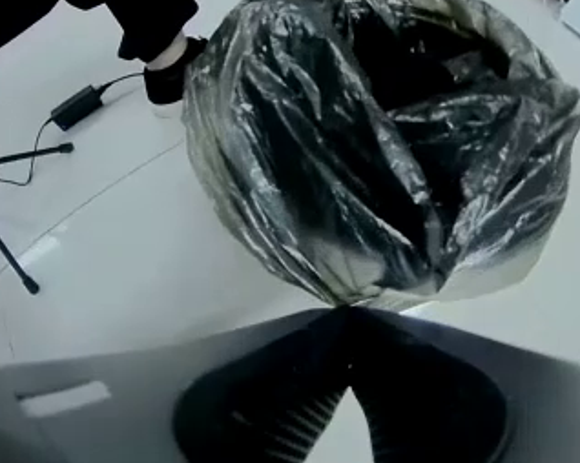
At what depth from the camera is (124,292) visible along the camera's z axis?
43.9cm

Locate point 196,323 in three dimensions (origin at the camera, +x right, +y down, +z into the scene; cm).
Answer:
(-14.1, 13.8, 41.8)

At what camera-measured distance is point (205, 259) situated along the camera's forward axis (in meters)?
0.445

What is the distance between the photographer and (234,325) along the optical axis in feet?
1.351

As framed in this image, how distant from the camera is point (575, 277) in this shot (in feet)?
1.168

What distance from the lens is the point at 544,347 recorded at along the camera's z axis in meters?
0.336

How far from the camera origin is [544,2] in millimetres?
662

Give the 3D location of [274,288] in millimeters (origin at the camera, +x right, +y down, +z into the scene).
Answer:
(-24, 85, 421)

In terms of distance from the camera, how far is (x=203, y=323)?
417 mm

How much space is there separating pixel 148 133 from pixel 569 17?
5.263 ft

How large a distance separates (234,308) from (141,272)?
0.167 m

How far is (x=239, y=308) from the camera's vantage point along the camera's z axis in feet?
1.372

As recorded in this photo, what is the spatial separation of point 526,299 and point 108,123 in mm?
894

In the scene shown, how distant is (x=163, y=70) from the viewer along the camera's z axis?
44.9cm

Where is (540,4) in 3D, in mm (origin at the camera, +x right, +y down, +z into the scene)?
(1139, -1031, 655)

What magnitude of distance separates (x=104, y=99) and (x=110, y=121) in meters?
0.083

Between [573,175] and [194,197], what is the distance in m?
0.811

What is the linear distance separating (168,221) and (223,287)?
0.149 m
